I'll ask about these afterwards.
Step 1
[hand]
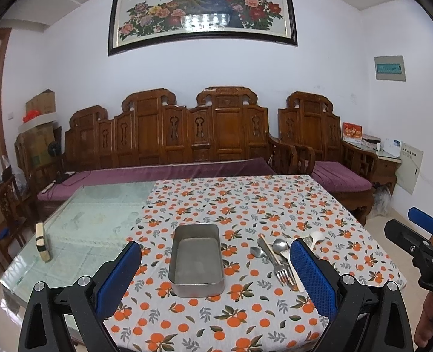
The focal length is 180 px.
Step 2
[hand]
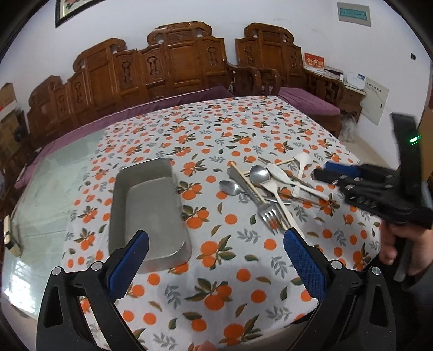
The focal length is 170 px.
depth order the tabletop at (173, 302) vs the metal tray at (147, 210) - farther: metal tray
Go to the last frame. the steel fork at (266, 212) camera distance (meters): 0.291
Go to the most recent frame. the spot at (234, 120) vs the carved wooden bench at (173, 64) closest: spot at (234, 120)
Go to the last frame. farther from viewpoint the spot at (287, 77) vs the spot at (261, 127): spot at (287, 77)
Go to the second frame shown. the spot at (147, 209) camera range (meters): 0.304
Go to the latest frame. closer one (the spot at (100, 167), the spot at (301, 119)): spot at (100, 167)
